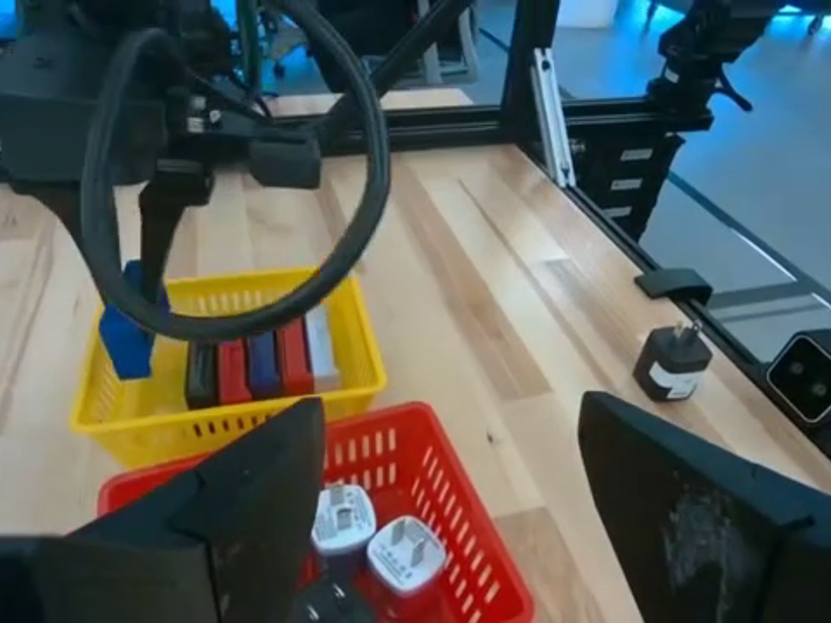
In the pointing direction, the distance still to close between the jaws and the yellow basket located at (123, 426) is 0.13 metres.
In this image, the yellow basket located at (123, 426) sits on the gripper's left.
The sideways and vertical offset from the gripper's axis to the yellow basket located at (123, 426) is 0.14 metres to the left and 0.08 metres down.
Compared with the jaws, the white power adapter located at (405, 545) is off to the left.
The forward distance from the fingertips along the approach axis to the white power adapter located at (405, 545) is 0.10 metres.
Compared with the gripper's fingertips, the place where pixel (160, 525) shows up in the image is lower.
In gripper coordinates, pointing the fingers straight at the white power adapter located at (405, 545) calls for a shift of 0.01 metres to the left and 0.12 metres down.
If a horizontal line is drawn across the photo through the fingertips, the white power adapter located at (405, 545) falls below it.
